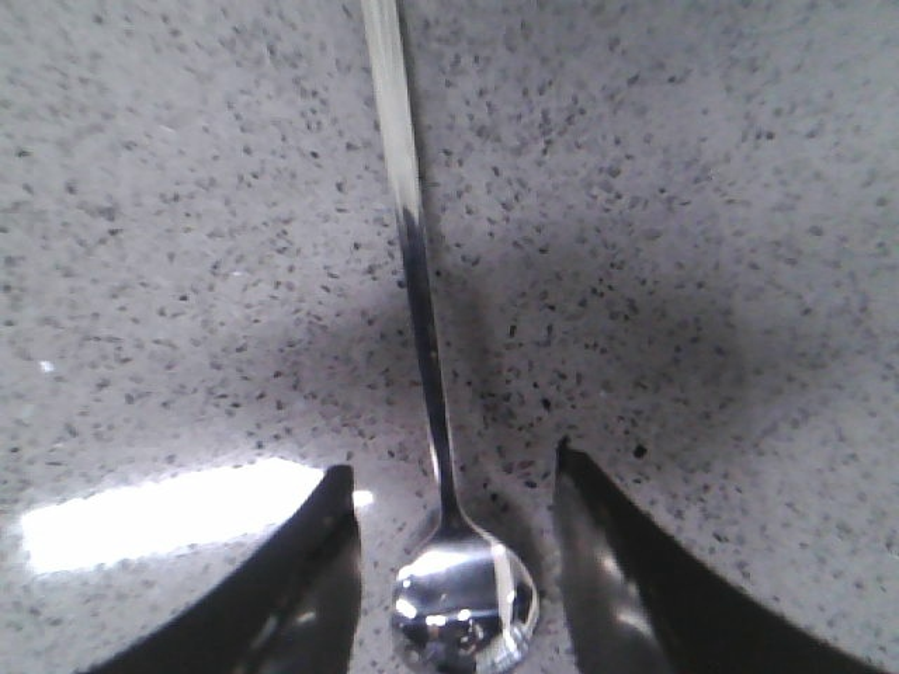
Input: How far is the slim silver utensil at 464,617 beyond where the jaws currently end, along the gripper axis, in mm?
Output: Moving straight along its axis, the tool tip reaches the level of the slim silver utensil at 464,617 after 39 millimeters.
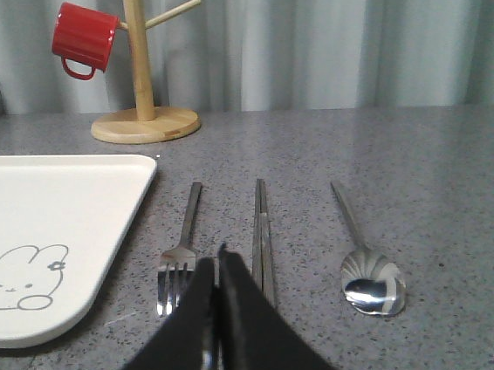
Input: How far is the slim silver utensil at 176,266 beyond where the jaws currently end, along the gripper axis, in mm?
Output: Moving straight along its axis, the tool tip reaches the level of the slim silver utensil at 176,266 after 132 millimeters.
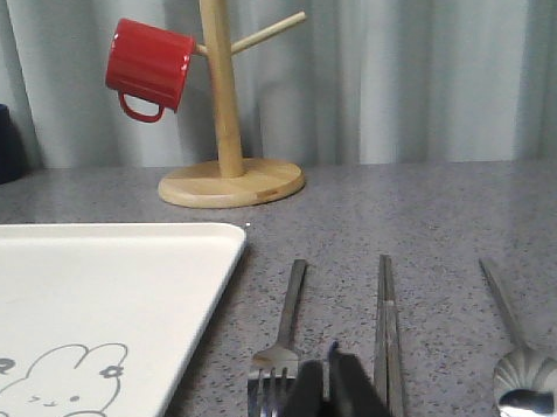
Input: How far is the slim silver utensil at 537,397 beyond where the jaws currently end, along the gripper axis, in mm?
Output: Moving straight along its axis, the tool tip reaches the level of the slim silver utensil at 537,397 after 115 millimeters.
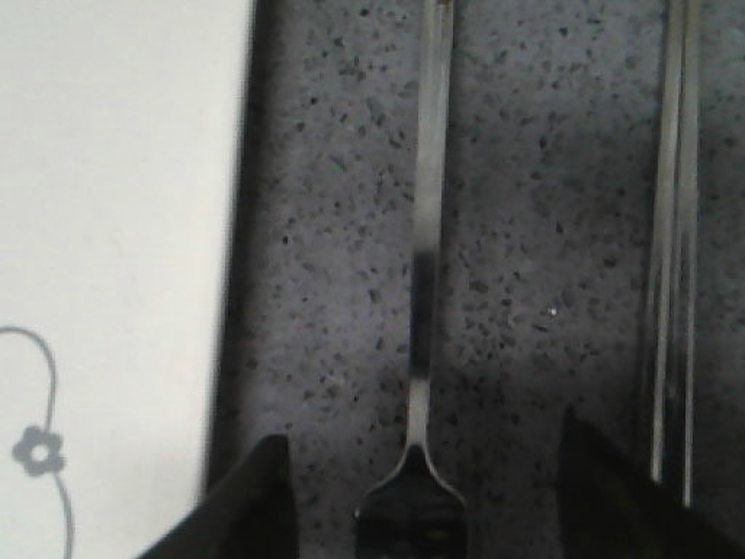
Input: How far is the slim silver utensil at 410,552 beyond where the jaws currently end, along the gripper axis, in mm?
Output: Moving straight along its axis, the tool tip reaches the level of the slim silver utensil at 410,552 after 20 millimeters.
